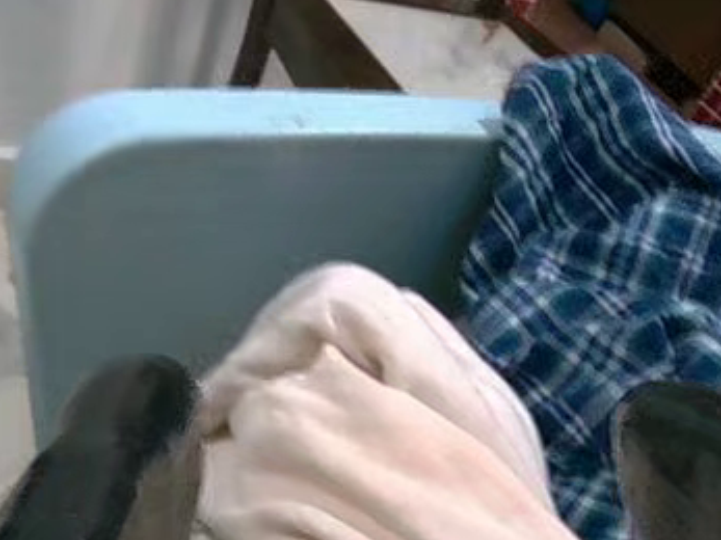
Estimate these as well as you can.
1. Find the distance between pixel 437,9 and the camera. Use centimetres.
Somewhere near 102.8 cm.
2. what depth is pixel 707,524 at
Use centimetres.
Around 7.9 cm.
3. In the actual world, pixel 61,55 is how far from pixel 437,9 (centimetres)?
approx 44.7 cm
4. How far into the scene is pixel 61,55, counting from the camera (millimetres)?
Close to 1016 mm.
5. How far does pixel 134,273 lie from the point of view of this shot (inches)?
The depth is 10.4 in.
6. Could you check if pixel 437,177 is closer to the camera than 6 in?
Nope.
